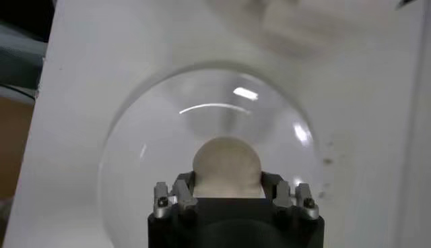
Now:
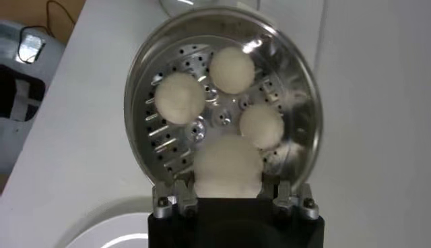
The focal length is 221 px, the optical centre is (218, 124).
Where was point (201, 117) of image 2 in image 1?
out of view
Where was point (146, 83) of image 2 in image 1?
out of view
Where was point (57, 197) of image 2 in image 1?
[108, 61]
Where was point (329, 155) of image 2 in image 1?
out of view
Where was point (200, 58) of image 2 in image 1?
out of view
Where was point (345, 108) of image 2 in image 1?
out of view
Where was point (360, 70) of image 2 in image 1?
out of view
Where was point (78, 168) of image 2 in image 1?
[128, 26]
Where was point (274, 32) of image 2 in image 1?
out of view
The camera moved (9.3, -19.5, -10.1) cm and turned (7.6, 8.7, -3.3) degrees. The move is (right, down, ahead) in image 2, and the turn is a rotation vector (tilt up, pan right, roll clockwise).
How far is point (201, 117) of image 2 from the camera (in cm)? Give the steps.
Same point in image 1: out of view, so can't triangulate
Depth ≈ 35.7 cm
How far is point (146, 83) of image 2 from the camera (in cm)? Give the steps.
Same point in image 1: out of view, so can't triangulate
Depth ≈ 33.0 cm
